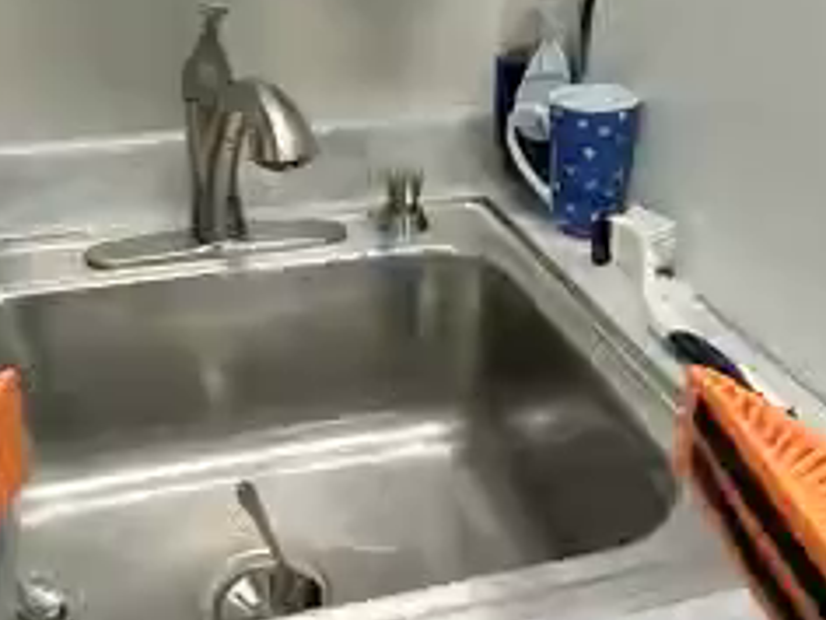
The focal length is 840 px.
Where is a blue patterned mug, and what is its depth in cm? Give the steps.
Position in the image: (589, 117)
Endpoints: (551, 103), (625, 196)
Span in the image = √((625 − 551)² + (196 − 103)²) = 119 px
Actual span ≈ 12.1 cm
Depth = focal length × actual span / span in the image = 840 × 12.1 / 119 = 85.4 cm
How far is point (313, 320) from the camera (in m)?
0.844
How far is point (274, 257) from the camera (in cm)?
82.9
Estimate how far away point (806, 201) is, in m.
0.624
